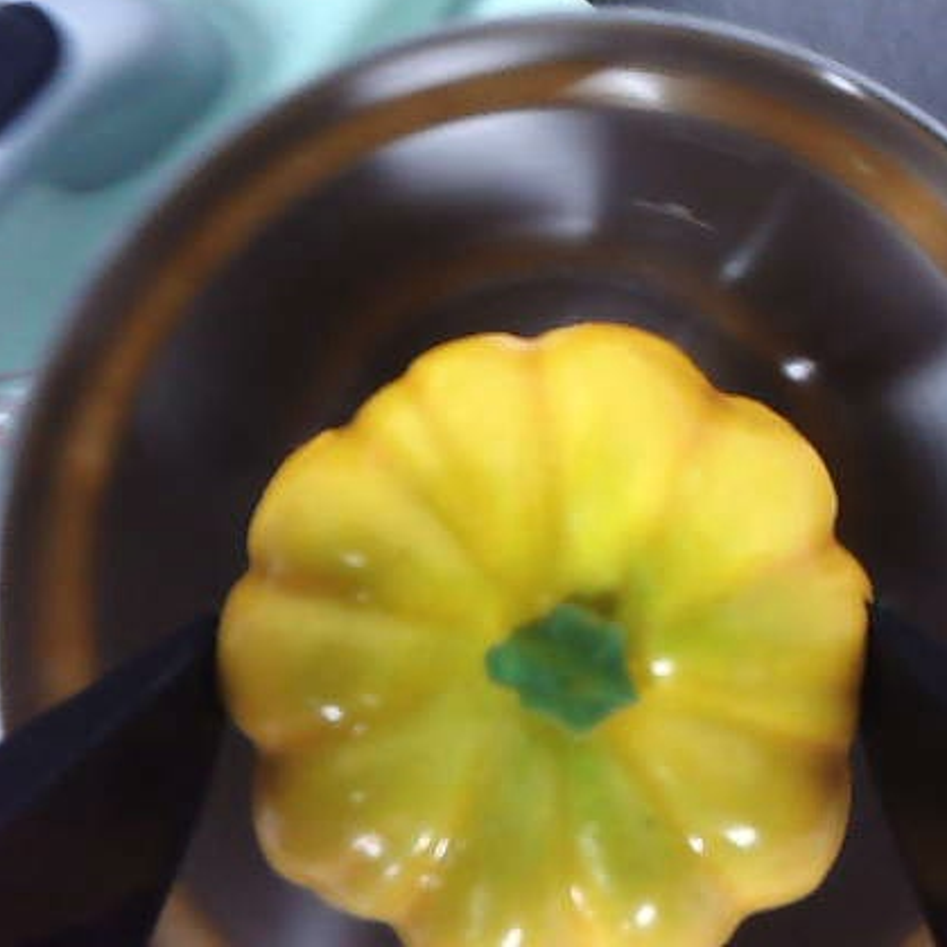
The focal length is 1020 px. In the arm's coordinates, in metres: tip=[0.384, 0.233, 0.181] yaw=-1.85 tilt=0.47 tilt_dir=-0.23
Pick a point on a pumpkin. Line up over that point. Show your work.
Pumpkin: pixel (552, 624)
Where the gripper would land: (546, 646)
Offset right in the image ≈ 0.002 m
Offset up in the image ≈ 0.006 m
Image right, in the arm's axes = (cos(yaw), sin(yaw)) = (cos(-1.85), sin(-1.85)) = (-0.276, -0.961)
Image up, in the arm's axes = (-sin(yaw), cos(yaw)) = (0.961, -0.276)
Move = offset right × image right + offset up × image up = 0.002 × (-0.276, -0.961) + 0.006 × (0.961, -0.276) = (0.005, -0.004) m
New position = tip + move = (0.384, 0.233) + (0.005, -0.004) = (0.389, 0.229) m
Distance to move = √(0.005² + (-0.004)²) = 0.006 m
Lined up before the move (within 0.02 m)? 0.006 < 0.02, so yes
